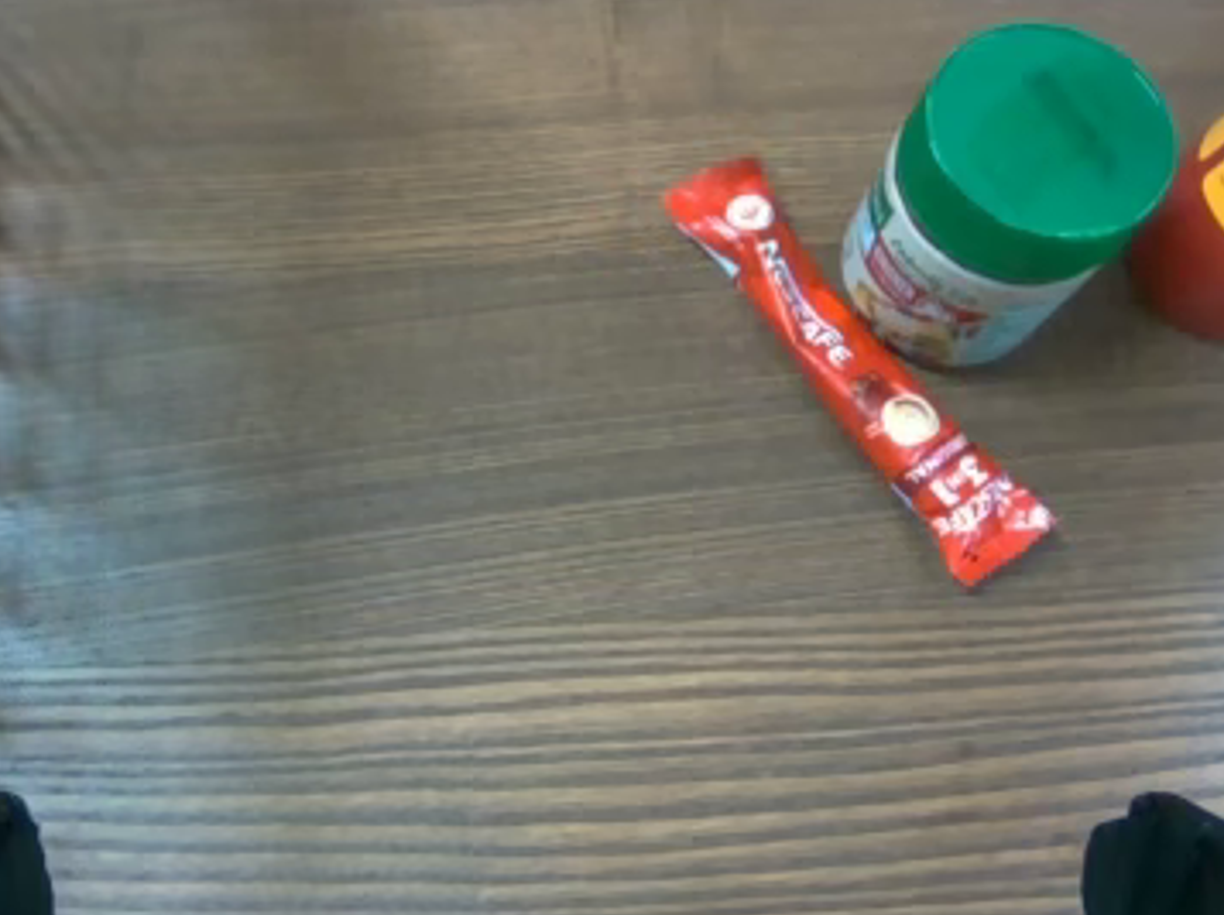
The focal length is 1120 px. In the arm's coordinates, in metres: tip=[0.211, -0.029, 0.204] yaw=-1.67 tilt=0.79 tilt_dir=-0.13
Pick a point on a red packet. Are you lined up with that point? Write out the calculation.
Red packet: pixel (982, 512)
Where the gripper would land if it went straight down: (555, 844)
Offset right in the image: about 0.122 m
Offset up in the image: about 0.093 m
Image right, in the arm's axes = (cos(yaw), sin(yaw)) = (cos(-1.67), sin(-1.67)) = (-0.099, -0.995)
Image up, in the arm's axes = (-sin(yaw), cos(yaw)) = (0.995, -0.099)
Move = offset right * image right + offset up * image up = 0.122 * (-0.099, -0.995) + 0.093 * (0.995, -0.099) = (0.080, -0.131) m
New position = tip + move = (0.211, -0.029) + (0.080, -0.131) = (0.291, -0.160) m
Length of the move = sqrt(0.080^2 + (-0.131)^2) = 0.153 m
Lined up (within 0.02 m)? 0.153 >= 0.02, so no
